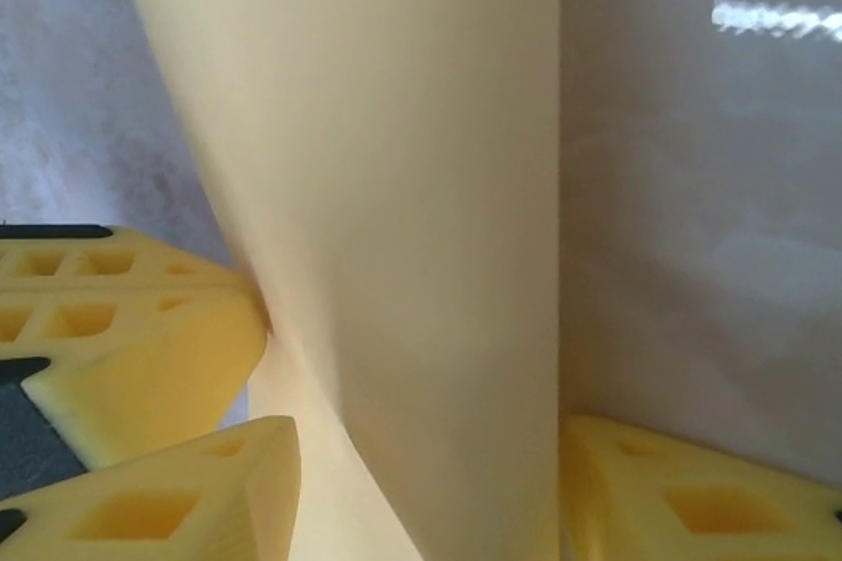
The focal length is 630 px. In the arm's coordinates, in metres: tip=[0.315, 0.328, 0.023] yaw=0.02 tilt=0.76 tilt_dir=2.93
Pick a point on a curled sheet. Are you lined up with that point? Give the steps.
Curled sheet: at (398, 140)
Going straight down, the gripper lands at: (432, 445)
Gap right in the image: about -0.007 m
Gap up in the image: about 0.045 m
Image right, in the arm's axes = (cos(yaw), sin(yaw)) = (cos(0.02), sin(0.02)) = (1.000, 0.020)
Image up, in the arm's axes = (-sin(yaw), cos(yaw)) = (-0.020, 1.000)
Move = gap right * image right + gap up * image up = -0.007 * (1.000, 0.020) + 0.045 * (-0.020, 1.000) = (-0.008, 0.045) m
Goal = tip + move = (0.315, 0.328) + (-0.008, 0.045) = (0.307, 0.373) m
Distance to move = sqrt((-0.008)^2 + 0.045^2) = 0.046 m
Lined up (within 0.02 m)? 0.046 >= 0.02, so no
